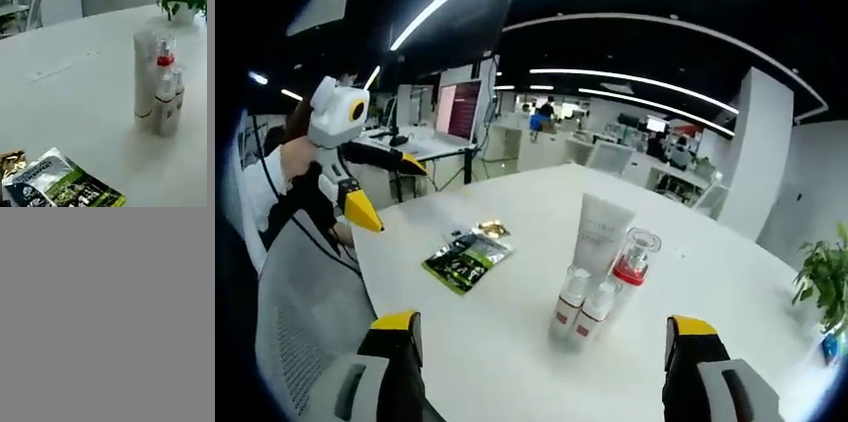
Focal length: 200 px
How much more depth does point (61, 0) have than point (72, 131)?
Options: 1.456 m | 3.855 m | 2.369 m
2.369 m
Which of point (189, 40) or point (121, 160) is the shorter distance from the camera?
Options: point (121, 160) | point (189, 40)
point (121, 160)
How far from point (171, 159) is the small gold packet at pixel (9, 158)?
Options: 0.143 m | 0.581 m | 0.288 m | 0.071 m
0.288 m
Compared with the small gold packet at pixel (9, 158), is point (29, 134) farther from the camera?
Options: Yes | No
Yes
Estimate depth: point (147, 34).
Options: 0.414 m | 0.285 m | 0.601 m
0.285 m
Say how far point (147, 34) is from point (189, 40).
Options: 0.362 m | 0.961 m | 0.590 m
0.590 m
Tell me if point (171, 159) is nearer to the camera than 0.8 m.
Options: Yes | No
Yes
